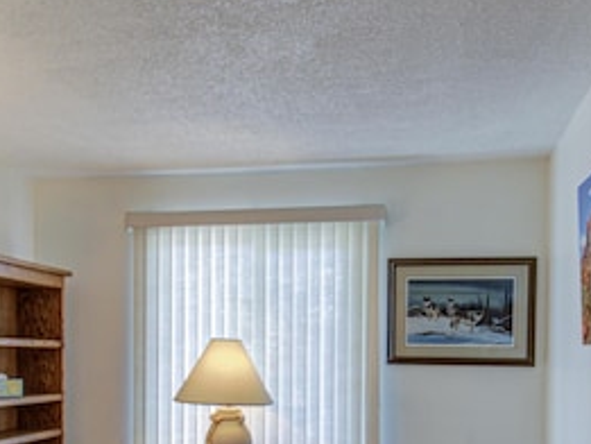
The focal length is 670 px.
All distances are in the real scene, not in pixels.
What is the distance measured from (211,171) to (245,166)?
0.80ft

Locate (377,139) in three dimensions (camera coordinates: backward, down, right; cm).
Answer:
(-349, -41, 42)

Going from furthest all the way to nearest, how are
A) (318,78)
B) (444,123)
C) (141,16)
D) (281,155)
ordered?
(281,155)
(444,123)
(318,78)
(141,16)

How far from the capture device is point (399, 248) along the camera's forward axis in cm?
386

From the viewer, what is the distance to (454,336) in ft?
12.1

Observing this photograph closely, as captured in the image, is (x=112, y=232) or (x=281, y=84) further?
(x=112, y=232)

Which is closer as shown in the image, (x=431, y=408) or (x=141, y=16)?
(x=141, y=16)

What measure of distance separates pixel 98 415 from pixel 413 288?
2.10 metres

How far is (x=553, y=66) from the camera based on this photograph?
2506 mm

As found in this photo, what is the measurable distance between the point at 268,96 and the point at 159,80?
1.48ft

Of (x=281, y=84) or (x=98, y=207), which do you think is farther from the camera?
(x=98, y=207)

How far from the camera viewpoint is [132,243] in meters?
4.17

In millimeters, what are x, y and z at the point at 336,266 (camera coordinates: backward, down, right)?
(-3902, 273, 242)

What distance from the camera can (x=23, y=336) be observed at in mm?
3979

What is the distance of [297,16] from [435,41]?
497 millimetres

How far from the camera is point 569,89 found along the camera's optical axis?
107 inches

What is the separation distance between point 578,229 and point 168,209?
2.45 m

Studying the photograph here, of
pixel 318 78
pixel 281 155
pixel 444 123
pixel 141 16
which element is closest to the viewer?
pixel 141 16

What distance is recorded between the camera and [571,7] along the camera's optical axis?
207 centimetres

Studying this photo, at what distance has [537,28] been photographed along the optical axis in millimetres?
2210

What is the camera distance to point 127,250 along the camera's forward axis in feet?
13.8

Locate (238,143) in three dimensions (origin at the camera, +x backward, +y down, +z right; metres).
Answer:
(-3.59, -0.39, -0.29)

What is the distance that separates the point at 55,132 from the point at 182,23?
1486 millimetres
